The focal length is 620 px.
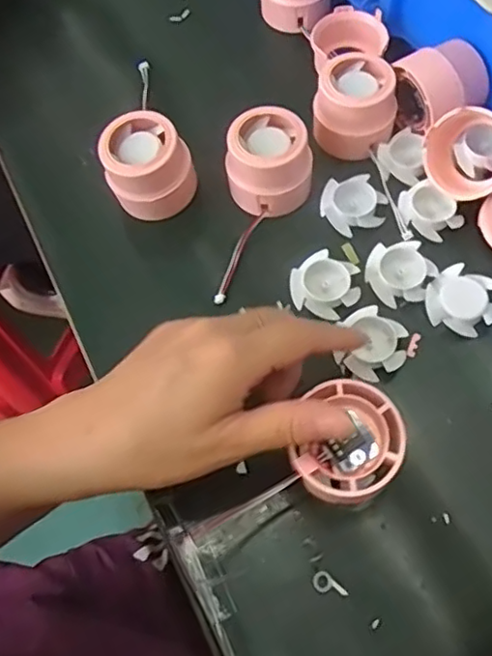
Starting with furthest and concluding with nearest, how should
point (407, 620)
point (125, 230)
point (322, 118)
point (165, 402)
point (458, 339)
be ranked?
1. point (125, 230)
2. point (322, 118)
3. point (458, 339)
4. point (407, 620)
5. point (165, 402)

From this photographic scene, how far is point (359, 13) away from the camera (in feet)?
1.395

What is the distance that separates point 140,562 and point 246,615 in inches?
7.73

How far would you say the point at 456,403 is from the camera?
33.9 centimetres

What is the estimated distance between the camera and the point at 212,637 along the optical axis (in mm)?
304

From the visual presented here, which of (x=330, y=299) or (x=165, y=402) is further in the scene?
(x=330, y=299)

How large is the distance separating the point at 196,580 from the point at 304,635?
0.057m

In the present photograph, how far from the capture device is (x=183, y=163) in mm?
376

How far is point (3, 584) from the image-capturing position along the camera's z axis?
47.3cm

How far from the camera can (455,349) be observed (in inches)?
13.91

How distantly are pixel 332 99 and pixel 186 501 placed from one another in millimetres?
249

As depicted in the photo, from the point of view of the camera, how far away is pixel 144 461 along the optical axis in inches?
10.47

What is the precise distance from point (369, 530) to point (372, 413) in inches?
2.46

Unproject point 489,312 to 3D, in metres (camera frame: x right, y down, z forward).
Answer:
(0.138, -0.009, 0.346)

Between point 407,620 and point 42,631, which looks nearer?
point 407,620

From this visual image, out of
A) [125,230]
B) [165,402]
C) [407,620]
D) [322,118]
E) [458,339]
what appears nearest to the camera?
[165,402]

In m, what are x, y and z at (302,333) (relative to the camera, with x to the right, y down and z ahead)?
(0.026, 0.002, 0.289)

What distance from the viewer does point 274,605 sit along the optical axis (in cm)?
30.8

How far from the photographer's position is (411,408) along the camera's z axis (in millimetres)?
338

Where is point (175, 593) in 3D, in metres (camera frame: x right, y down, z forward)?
(-0.049, 0.186, 0.457)

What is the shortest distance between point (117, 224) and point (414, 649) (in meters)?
0.337

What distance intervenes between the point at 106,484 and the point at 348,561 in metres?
0.125
